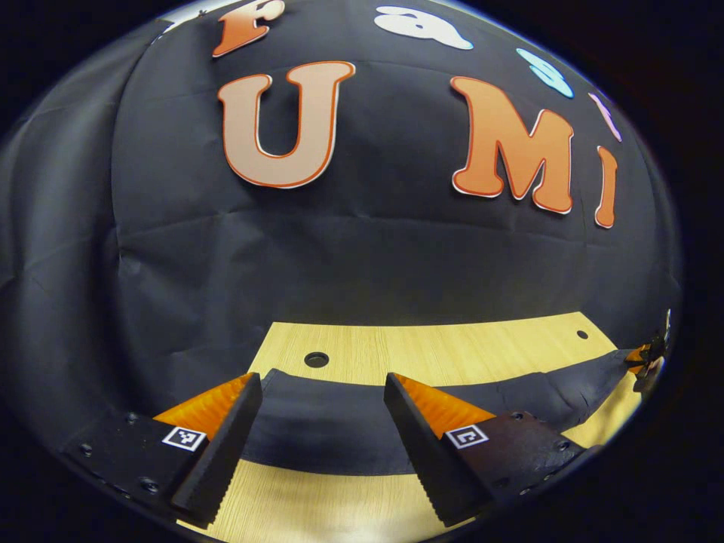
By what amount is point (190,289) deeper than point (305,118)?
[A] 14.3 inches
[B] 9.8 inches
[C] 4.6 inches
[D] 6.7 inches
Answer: C
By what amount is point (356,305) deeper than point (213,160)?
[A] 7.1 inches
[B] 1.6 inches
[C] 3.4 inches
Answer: A
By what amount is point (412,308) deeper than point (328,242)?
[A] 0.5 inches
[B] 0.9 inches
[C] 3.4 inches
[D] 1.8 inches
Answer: C
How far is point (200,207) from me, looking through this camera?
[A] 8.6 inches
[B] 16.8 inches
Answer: B
